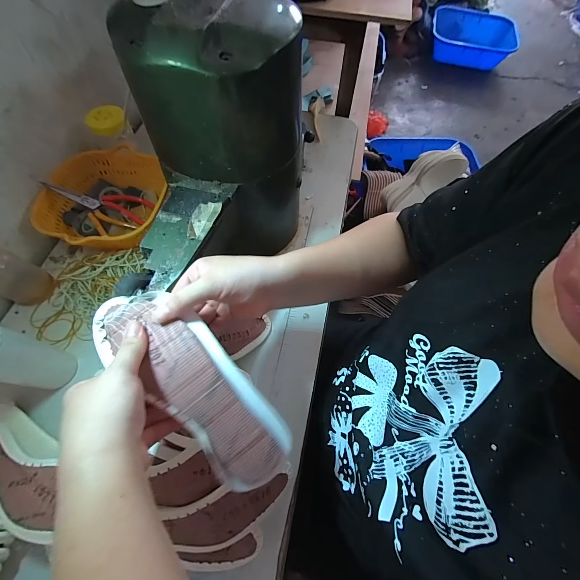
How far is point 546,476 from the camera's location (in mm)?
141

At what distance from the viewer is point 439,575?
15.9 cm

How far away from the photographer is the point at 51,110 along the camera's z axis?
489 mm

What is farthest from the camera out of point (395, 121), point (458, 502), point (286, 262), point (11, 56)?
point (395, 121)

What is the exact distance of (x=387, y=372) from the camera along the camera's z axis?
0.271 m

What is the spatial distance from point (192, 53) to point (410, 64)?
7.835 ft

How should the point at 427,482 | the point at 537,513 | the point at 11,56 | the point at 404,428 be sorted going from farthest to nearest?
the point at 11,56
the point at 404,428
the point at 427,482
the point at 537,513

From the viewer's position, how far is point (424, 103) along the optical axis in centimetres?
180.0

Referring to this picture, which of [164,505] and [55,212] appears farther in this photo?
[55,212]

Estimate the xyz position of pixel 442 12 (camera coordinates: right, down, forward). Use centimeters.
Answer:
(101.2, -184.2, 186.7)

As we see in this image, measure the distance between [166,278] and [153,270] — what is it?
0.018 metres

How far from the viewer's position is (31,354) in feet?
1.142

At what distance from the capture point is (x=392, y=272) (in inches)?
13.58

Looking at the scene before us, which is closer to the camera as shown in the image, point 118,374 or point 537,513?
point 537,513

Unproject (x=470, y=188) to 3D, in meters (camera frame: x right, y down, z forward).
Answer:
(0.165, -0.093, 0.256)

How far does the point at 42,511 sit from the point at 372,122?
201.6 cm

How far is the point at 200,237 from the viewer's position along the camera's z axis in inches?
12.90

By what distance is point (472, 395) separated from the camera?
0.198 meters

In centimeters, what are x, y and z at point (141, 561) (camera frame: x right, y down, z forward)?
(-7.9, 14.3, 14.9)

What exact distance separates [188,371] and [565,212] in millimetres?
296

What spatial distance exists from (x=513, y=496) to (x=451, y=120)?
2146 millimetres

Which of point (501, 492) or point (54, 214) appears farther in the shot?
point (54, 214)

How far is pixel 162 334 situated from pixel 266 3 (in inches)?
14.28
